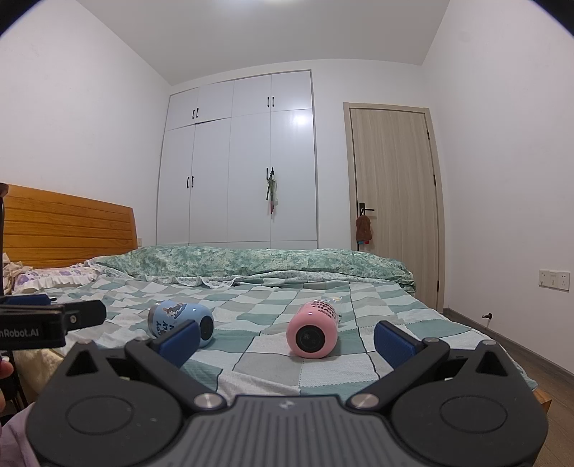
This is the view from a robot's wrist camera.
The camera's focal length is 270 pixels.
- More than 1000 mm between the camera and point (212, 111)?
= yes
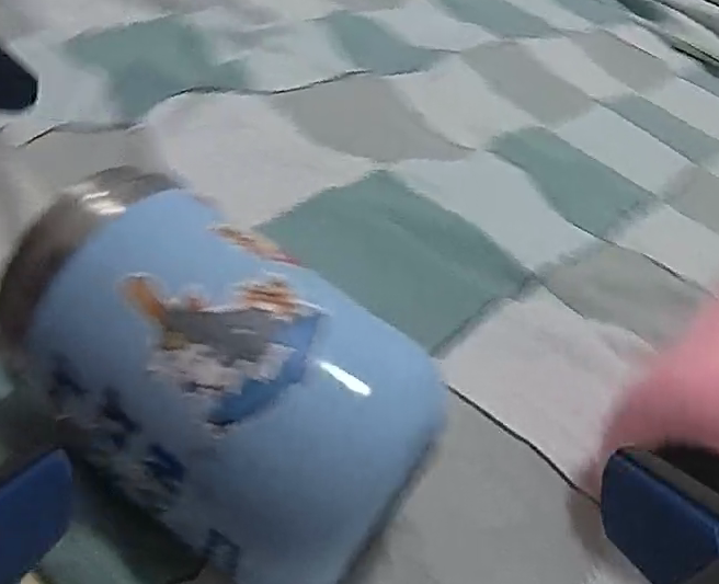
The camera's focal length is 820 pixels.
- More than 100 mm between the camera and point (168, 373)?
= yes
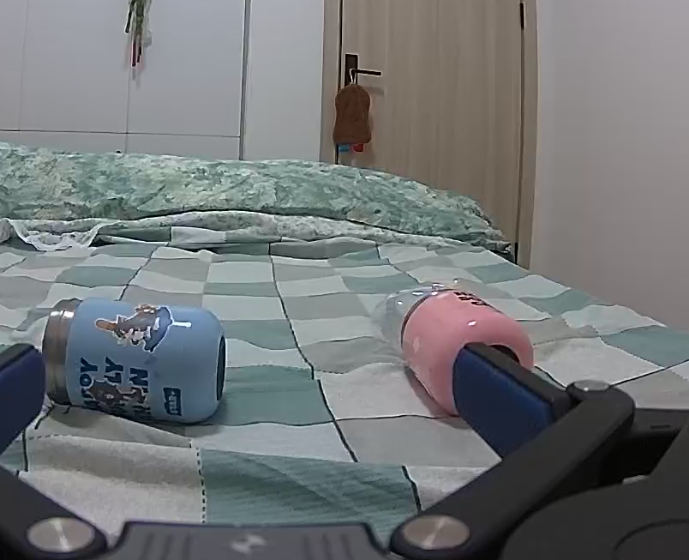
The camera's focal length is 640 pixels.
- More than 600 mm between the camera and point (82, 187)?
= yes
